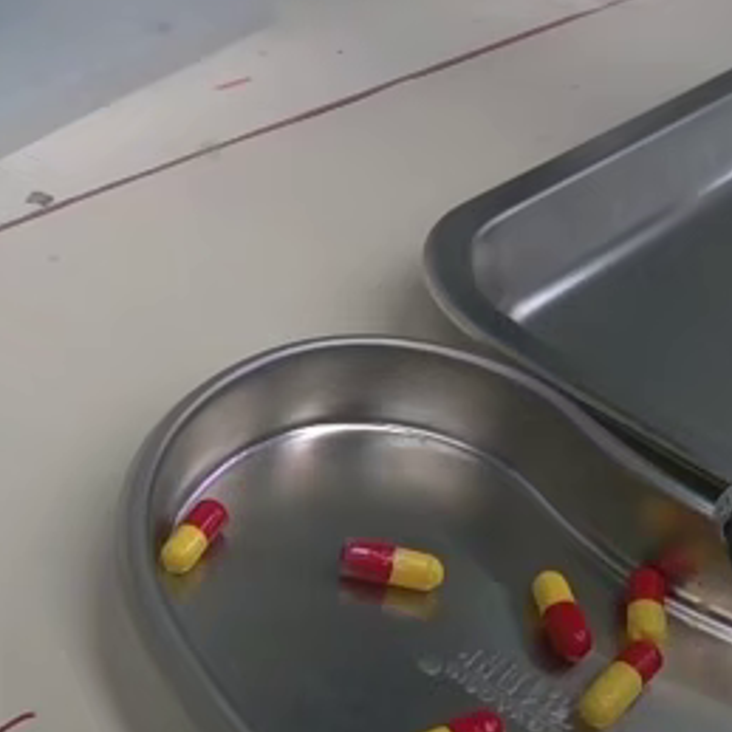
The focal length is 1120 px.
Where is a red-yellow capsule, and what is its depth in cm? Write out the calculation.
Location: (563, 623)
Edges: (539, 577), (581, 661)
Size in pixels = √((581 − 539)² + (661 − 577)²) = 94 px
Real size ≈ 1.9 cm
Distance = focal length × real size / size in pixels = 1120 × 1.9 / 94 = 22.6 cm
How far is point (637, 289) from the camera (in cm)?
31.7
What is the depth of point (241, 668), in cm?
20.5
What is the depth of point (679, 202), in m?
0.35
